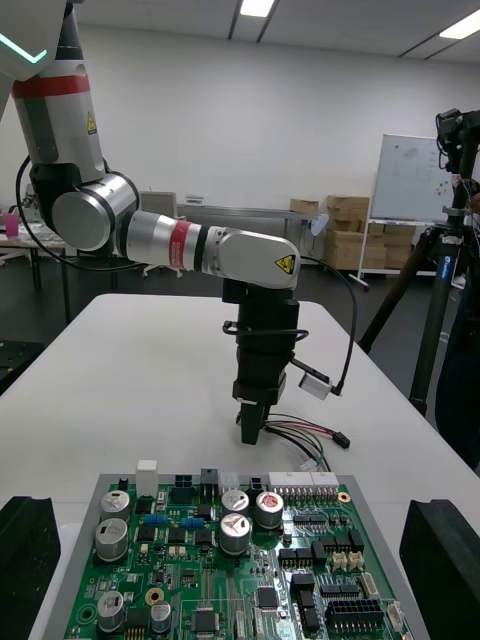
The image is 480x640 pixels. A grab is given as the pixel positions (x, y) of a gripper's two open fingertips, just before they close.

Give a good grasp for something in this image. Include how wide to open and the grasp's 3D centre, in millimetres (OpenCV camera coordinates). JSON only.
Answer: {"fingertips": [[76, 555], [147, 538]], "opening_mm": 40, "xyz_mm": [-71, 131, 227]}

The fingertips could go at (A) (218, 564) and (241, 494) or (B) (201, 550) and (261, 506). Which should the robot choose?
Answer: A

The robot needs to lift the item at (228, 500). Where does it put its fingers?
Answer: [[208, 503], [263, 554]]

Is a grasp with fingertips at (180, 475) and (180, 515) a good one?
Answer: Yes

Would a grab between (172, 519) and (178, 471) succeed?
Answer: Yes

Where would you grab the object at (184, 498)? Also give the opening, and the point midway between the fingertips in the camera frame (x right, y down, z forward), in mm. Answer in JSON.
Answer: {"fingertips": [[175, 524], [186, 467]], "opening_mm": 52, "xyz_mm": [-36, 119, 270]}

